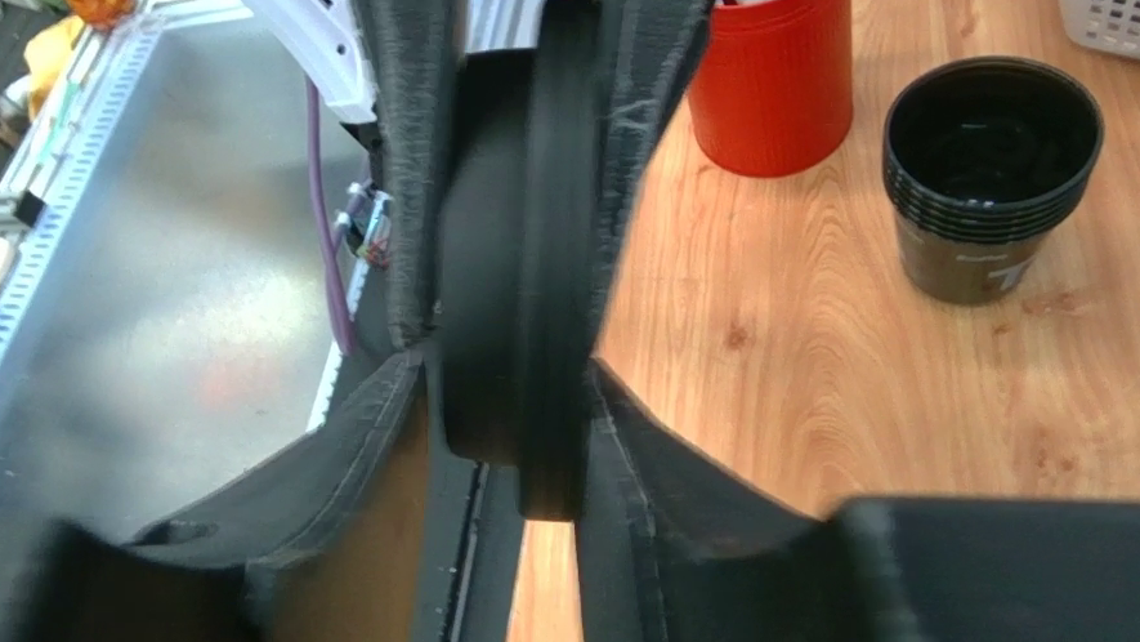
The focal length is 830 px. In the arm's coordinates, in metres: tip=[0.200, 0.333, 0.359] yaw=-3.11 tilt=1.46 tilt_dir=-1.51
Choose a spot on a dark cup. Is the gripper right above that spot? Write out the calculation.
Dark cup: pixel (996, 119)
Going straight down, the gripper lands at: (492, 374)
Error right in the picture ~ 0.192 m
Error up in the picture ~ 0.231 m
Picture right, in the arm's axes = (cos(yaw), sin(yaw)) = (cos(-3.11), sin(-3.11)) = (-1.000, -0.032)
Picture up, in the arm's axes = (-sin(yaw), cos(yaw)) = (0.032, -1.000)
Move = error right * picture right + error up * picture up = 0.192 * (-1.000, -0.032) + 0.231 * (0.032, -1.000) = (-0.185, -0.237) m
Target = tip + move = (0.200, 0.333) + (-0.185, -0.237) = (0.015, 0.096) m
Distance to move = sqrt((-0.185)**2 + (-0.237)**2) = 0.301 m
Lined up (within 0.02 m)? 0.301 >= 0.02, so no
